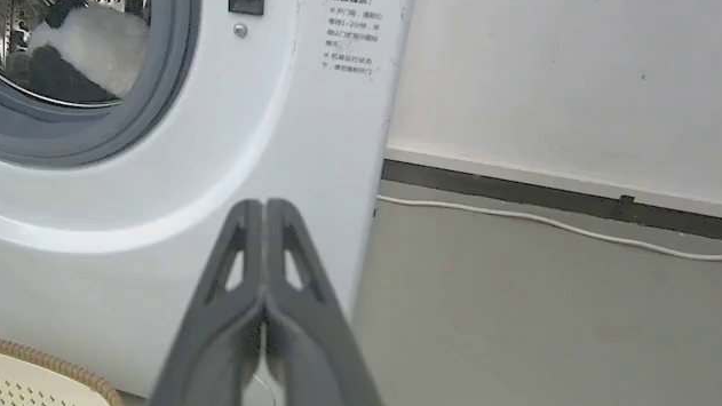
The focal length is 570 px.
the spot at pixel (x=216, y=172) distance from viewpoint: 41 cm
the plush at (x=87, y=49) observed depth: 53 cm
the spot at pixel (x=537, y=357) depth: 77 cm
